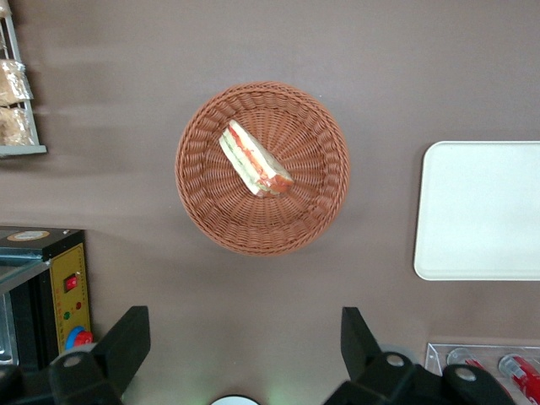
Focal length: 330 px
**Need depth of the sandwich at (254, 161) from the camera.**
The sandwich at (254, 161) sits about 49.3 cm away.

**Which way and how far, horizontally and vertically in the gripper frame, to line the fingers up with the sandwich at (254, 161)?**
You'd move 1.3 cm left and 6.4 cm up.

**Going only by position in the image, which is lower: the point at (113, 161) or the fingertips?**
The fingertips are lower in the image.

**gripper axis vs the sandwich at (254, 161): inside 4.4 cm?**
No.

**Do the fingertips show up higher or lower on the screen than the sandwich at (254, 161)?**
The fingertips are lower in the picture.

